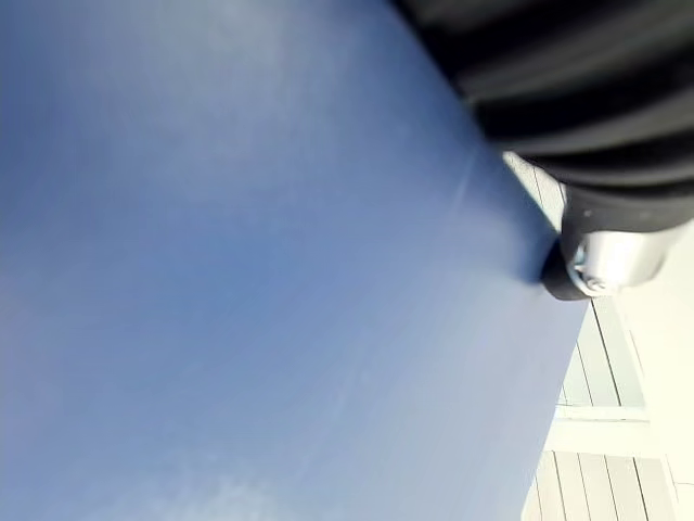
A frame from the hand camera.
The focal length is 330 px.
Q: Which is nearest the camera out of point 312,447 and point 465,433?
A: Point 312,447.
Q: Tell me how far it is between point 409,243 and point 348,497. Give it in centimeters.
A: Roughly 6.3 cm.
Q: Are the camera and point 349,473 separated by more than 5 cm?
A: Yep.
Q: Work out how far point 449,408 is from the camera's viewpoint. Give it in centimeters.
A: Roughly 9.2 cm.
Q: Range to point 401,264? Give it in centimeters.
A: Roughly 6.7 cm.
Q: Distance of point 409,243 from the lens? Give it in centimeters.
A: Roughly 6.8 cm.
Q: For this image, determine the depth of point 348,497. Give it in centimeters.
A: Roughly 7.9 cm.
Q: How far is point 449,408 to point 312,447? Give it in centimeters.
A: Roughly 4.1 cm.
